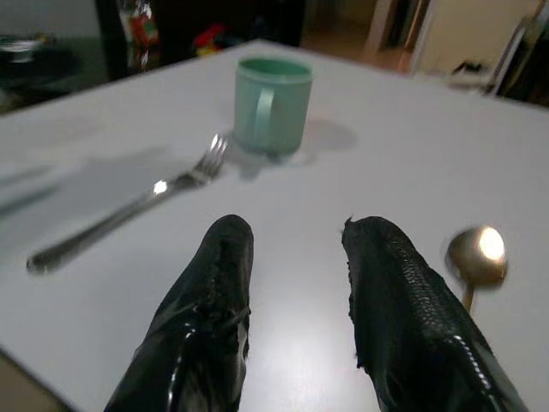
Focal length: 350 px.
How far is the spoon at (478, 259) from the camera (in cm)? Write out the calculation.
Actual span ≈ 5.1 cm
Edge pixels: (466, 229), (490, 289)
Span in pixels = √((490 - 466)² + (289 - 229)²) = 65 px
Depth = focal length · actual span / span in pixels = 350 · 5.1 / 65 = 27.5 cm
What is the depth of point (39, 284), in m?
0.227
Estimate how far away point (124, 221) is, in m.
0.280
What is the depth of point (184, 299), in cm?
6.3
